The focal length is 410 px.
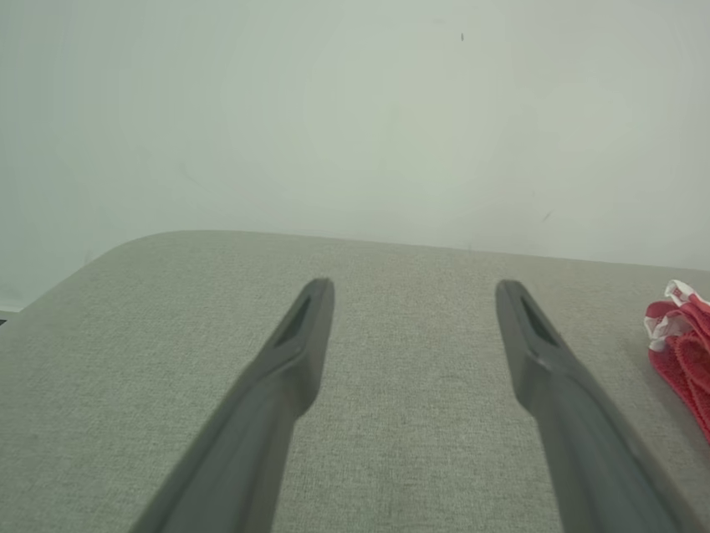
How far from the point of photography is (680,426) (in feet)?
0.793

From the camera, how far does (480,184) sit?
2.042 feet

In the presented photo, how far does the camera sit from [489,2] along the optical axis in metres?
0.507

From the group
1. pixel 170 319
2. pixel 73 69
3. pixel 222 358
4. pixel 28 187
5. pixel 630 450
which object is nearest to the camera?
pixel 630 450

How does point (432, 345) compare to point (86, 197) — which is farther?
point (86, 197)

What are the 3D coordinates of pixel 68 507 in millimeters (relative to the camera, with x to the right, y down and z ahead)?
(-140, 118, 211)

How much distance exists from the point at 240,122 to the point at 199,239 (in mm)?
217

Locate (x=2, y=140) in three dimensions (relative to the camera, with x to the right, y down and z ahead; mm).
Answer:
(-544, -195, 652)

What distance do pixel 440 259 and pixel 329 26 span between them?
1.168ft

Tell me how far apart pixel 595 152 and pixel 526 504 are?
1.828 feet

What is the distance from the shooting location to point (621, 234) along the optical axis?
0.642 meters

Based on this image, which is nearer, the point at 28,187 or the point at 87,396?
the point at 87,396

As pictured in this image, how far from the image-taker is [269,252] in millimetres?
451

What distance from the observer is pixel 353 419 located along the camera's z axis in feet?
0.826

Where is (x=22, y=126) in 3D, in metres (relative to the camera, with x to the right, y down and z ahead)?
(-0.504, -0.212, 0.640)

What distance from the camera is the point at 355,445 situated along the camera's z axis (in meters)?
0.237

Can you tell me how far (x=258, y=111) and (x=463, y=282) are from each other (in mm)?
402

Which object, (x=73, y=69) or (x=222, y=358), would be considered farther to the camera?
(x=73, y=69)

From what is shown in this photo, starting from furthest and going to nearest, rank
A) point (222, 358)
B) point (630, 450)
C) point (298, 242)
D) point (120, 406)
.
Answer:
point (298, 242), point (222, 358), point (120, 406), point (630, 450)

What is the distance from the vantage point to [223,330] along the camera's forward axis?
327mm

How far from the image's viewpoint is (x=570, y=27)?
0.510 metres

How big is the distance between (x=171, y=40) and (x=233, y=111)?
0.120 m

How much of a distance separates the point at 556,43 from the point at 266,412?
63.0 centimetres
